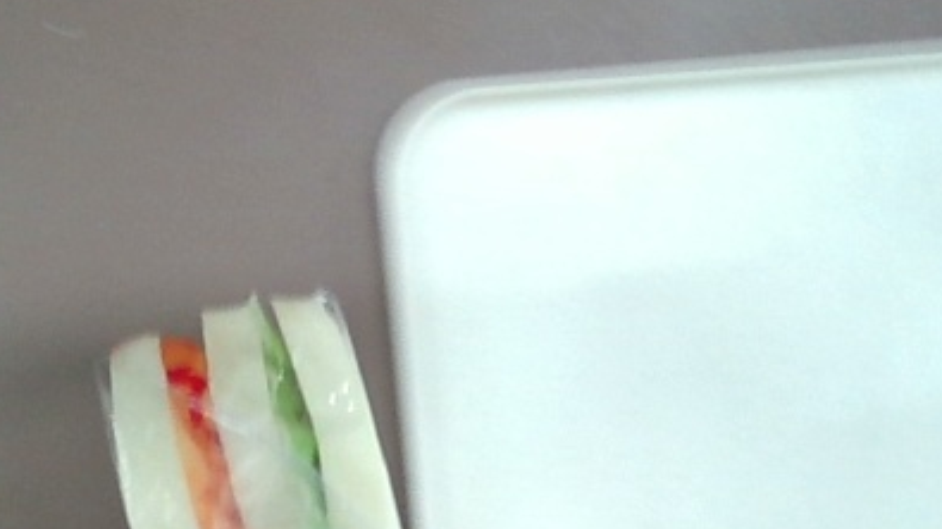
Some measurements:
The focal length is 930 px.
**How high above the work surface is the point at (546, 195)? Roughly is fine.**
0 inches

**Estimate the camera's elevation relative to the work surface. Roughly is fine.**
14 inches

